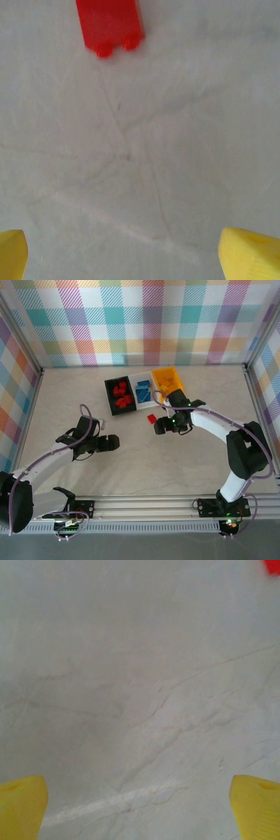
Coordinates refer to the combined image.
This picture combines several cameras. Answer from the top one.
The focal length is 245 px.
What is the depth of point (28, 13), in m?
0.157
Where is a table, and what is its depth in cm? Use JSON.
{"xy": [183, 155], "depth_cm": 14.2}
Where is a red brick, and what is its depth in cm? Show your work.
Pixel: (108, 23)
Opposite edges: (82, 31), (140, 18)
Span in pixels = sqrt((140 - 82)^2 + (31 - 18)^2) = 59 px
True span ≈ 3.2 cm
Depth = focal length * true span / span in pixels = 245 * 3.2 / 59 = 13.3 cm
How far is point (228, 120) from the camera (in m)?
0.132
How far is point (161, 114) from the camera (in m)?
0.142
